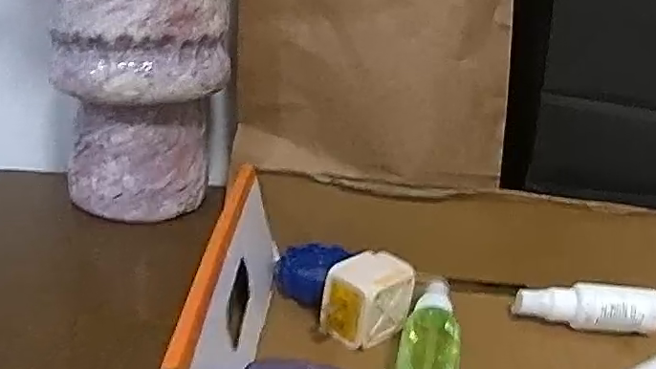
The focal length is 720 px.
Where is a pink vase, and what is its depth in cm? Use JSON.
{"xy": [140, 16], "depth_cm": 45.0}
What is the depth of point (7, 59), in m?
0.609
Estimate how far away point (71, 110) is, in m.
0.620
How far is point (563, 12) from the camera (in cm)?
42.2
